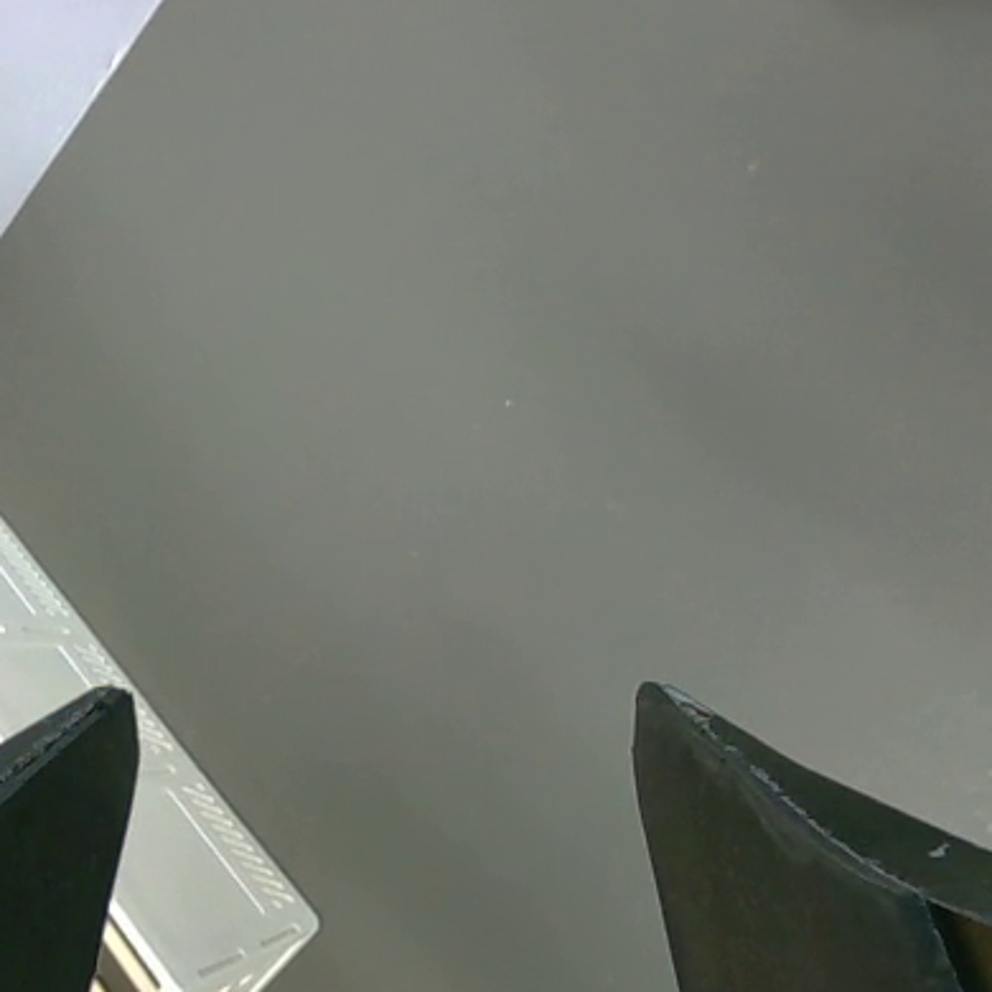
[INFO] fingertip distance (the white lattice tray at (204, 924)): 218 mm
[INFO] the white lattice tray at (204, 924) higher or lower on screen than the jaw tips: lower
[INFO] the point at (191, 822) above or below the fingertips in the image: below
